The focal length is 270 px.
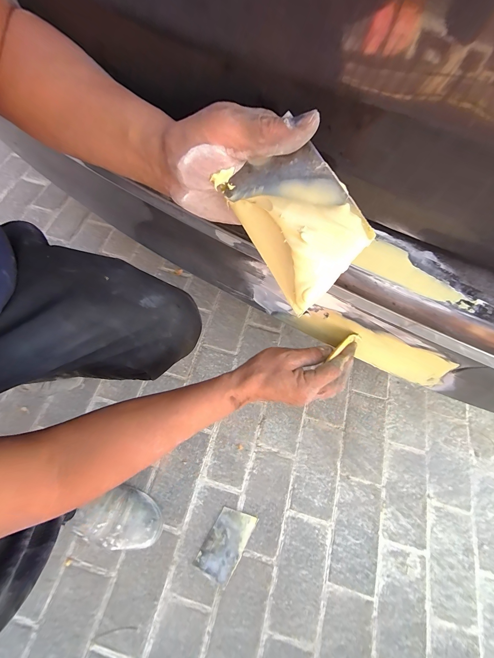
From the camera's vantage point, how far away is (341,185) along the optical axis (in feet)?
0.608

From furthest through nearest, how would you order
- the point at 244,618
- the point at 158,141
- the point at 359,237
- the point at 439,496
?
the point at 439,496 > the point at 244,618 > the point at 158,141 > the point at 359,237

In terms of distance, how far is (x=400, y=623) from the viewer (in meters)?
0.515

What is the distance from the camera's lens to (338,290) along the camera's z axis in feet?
0.939

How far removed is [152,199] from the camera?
32.6 centimetres

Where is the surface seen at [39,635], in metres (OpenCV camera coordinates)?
(-0.363, 0.538, 0.473)

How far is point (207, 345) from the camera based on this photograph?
0.710 m

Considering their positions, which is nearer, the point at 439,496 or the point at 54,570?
the point at 54,570

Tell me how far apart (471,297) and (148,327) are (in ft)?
1.295

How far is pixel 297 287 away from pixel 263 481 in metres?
0.544

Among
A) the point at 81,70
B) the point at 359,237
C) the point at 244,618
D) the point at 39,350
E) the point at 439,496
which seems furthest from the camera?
the point at 439,496

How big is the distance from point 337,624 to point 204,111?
0.807 meters

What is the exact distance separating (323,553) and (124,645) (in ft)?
1.289

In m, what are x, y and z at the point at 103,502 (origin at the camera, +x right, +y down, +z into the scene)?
(-0.270, 0.326, 0.505)

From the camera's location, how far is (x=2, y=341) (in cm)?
31.2

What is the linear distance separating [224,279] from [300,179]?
0.761ft

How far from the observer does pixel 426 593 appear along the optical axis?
1.758 ft

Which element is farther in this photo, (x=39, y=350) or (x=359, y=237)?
(x=39, y=350)

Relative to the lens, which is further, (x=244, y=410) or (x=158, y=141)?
(x=244, y=410)

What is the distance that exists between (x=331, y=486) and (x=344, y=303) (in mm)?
485

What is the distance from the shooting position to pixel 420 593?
536 mm

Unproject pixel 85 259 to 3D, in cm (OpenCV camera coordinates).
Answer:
(-25.4, -10.9, 42.4)

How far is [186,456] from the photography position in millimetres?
604
